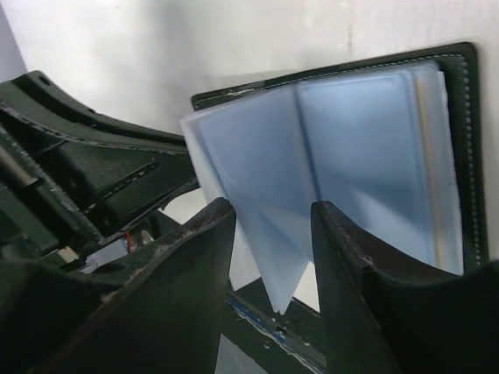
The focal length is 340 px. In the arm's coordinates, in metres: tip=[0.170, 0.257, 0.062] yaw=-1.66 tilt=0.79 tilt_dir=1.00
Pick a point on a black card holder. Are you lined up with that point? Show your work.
Black card holder: at (456, 59)
Spot straight below the gripper: (325, 175)
Offset right in the picture ≈ 0.044 m
Offset up in the picture ≈ 0.064 m
Picture right, in the arm's axes = (cos(yaw), sin(yaw)) = (cos(-1.66), sin(-1.66)) = (-0.089, -0.996)
Picture up, in the arm's axes = (-sin(yaw), cos(yaw)) = (0.996, -0.089)
Move = offset right × picture right + offset up × picture up = 0.044 × (-0.089, -0.996) + 0.064 × (0.996, -0.089) = (0.060, -0.050) m
Target = tip + move = (0.170, 0.257) + (0.060, -0.050) = (0.230, 0.207) m
Distance to move = √(0.060² + (-0.050)²) = 0.078 m
Lined up (within 0.02 m)? 0.078 ≥ 0.02, so no
